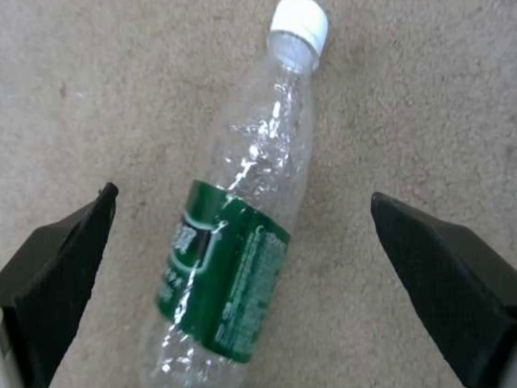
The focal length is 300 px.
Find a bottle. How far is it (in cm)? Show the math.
Pixel: (236, 223)
Edges: (192, 184), (295, 217)
Apparent size = √((295 - 192)² + (217 - 184)²) = 108 px
Physical size ≈ 4.9 cm
Depth = focal length × physical size / apparent size = 300 × 4.9 / 108 = 13.6 cm
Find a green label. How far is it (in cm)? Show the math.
Pixel: (228, 247)
Edges: (169, 254), (273, 290)
Apparent size = √((273 - 169)² + (290 - 254)²) = 110 px
Physical size ≈ 4.8 cm
Depth = focal length × physical size / apparent size = 300 × 4.8 / 110 = 13.1 cm
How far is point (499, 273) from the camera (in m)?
0.08
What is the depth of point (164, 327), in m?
0.13
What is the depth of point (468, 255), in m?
0.08
